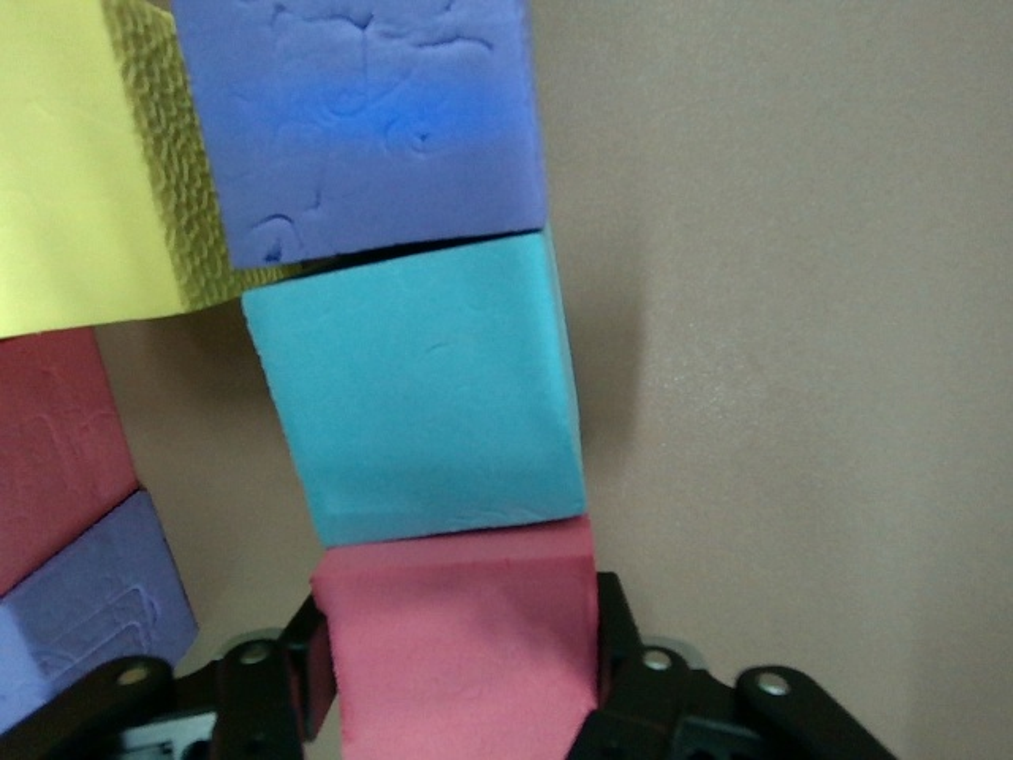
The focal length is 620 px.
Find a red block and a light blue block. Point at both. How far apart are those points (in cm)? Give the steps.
Red block: pixel (466, 632), depth ≈ 12.7 cm
Light blue block: pixel (420, 372), depth ≈ 12.1 cm
Offset in the image plane ≈ 5.4 cm
Depth offset = 12.7 - 12.1 = 0.6 cm
Straight-line distance = sqrt(offset in the image plane^2 + depth offset^2) = sqrt(5.4^2 + 0.6^2) = 5.4 cm
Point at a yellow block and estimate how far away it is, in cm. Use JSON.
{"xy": [111, 225], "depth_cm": 11.9}
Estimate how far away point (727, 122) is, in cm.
15.6
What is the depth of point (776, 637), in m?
0.202
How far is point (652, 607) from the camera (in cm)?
20.3
